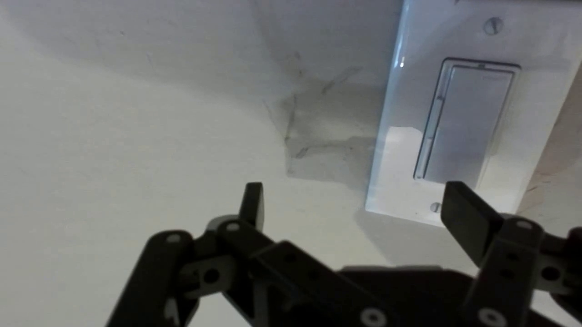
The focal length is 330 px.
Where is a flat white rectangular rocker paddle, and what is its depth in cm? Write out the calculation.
Location: (470, 125)
Endpoints: (429, 112), (495, 130)
Size in the image = √((495 − 429)² + (130 − 112)²) = 68 px
True size ≈ 3.2 cm
Distance from the camera = focal length × true size / size in the image = 330 × 3.2 / 68 = 15.5 cm
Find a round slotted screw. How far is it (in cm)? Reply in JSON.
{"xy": [493, 25], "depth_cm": 14.7}
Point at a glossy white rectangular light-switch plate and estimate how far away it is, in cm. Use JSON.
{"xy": [528, 113], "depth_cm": 15.7}
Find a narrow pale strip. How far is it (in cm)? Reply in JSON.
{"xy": [430, 136], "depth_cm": 17.3}
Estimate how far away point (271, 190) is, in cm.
22.3
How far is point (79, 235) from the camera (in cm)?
29.9
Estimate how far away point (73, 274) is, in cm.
32.6
